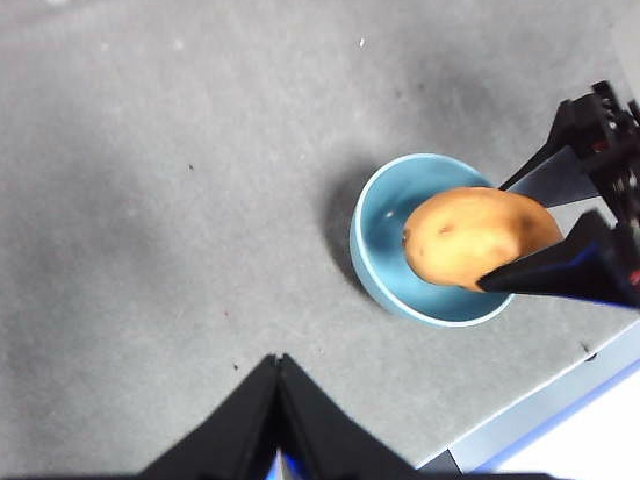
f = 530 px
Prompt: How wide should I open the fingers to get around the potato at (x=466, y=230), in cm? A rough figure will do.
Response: 5cm

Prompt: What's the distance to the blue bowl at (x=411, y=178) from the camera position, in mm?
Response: 372mm

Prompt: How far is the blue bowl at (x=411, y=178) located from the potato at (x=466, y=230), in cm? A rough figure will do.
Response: 10cm

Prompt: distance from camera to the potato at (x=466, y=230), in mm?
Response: 280mm

